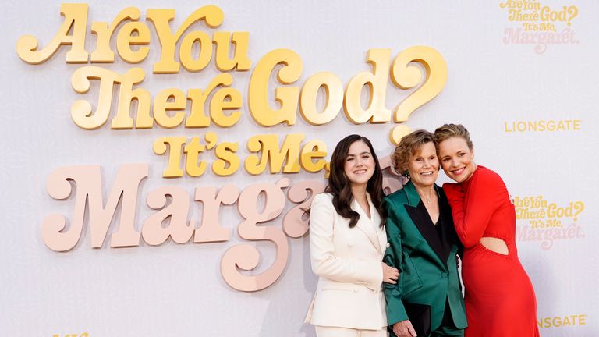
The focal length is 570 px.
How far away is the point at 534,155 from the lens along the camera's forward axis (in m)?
2.99

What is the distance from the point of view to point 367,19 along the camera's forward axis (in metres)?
2.81

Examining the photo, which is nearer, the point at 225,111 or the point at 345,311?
the point at 345,311

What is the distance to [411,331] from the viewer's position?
225 centimetres

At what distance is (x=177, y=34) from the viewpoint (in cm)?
261

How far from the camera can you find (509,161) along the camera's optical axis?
296 centimetres

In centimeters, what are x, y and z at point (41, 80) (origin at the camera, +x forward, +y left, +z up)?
(255, 116, 40)

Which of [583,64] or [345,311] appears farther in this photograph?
[583,64]

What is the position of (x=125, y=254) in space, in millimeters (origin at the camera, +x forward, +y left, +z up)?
(2607, 804, -397)

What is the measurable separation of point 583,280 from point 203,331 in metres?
2.02

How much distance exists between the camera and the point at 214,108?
264 centimetres

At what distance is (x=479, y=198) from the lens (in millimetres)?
2354

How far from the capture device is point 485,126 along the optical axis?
9.62 ft

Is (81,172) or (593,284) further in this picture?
(593,284)

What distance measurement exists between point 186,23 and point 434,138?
1.24 meters

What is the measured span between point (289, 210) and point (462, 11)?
136 cm

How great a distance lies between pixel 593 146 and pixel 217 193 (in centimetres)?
203

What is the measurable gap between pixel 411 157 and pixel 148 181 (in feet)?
3.95

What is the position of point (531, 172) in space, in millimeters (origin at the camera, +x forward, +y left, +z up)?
(2988, -1226, -19)

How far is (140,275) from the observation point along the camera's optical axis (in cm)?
262

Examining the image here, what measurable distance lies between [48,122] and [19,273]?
0.69 meters
